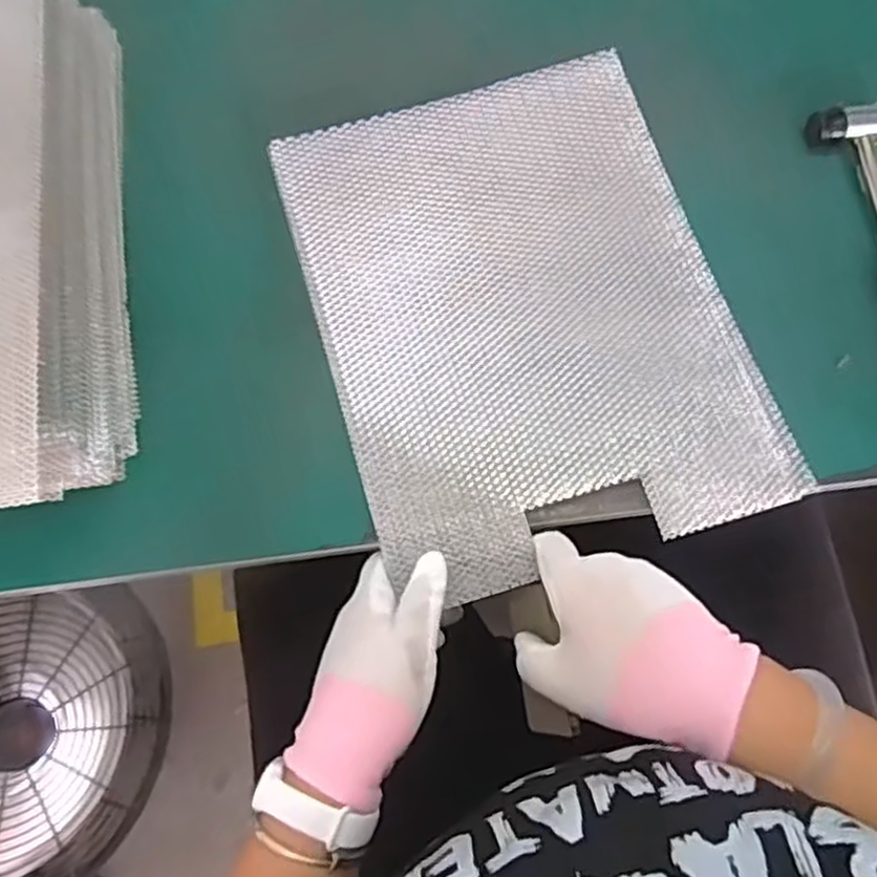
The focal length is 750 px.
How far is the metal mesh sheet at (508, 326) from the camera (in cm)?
47.9
